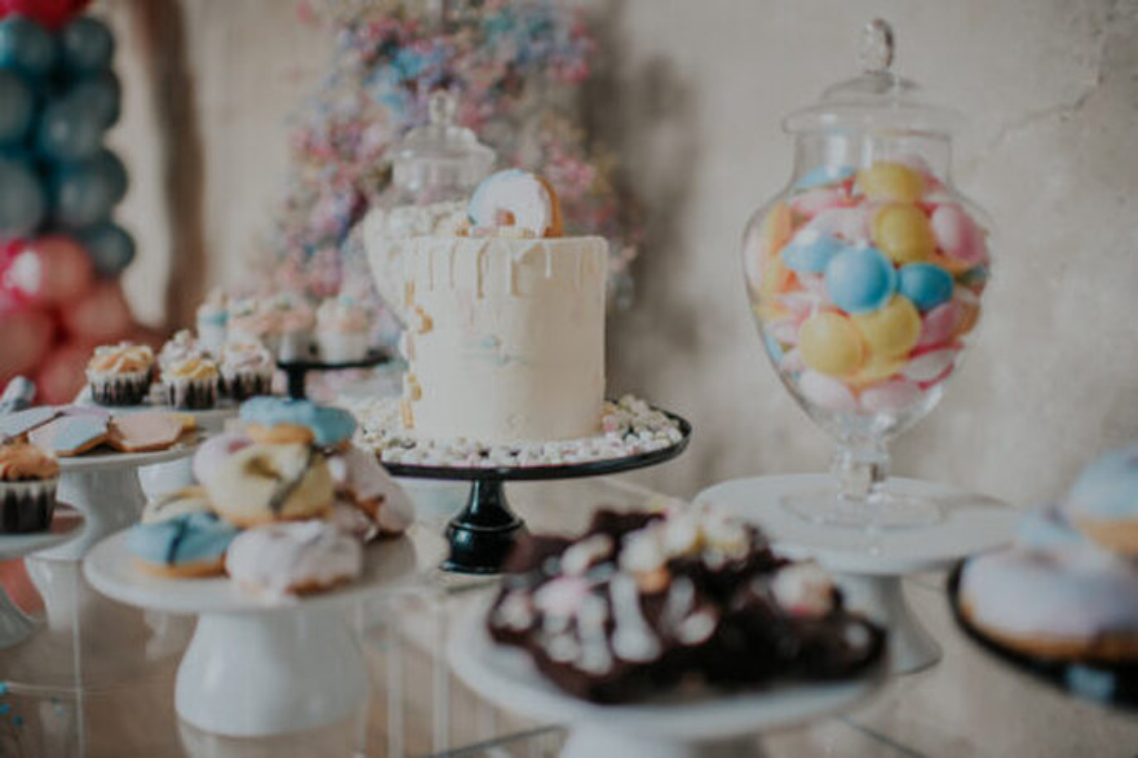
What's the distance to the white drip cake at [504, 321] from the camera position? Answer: 145.8 centimeters.
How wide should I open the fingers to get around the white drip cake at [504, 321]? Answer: 17.5 centimeters.
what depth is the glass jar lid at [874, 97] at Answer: 126.8 centimeters.
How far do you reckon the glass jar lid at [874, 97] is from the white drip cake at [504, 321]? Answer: 37.6 centimeters.
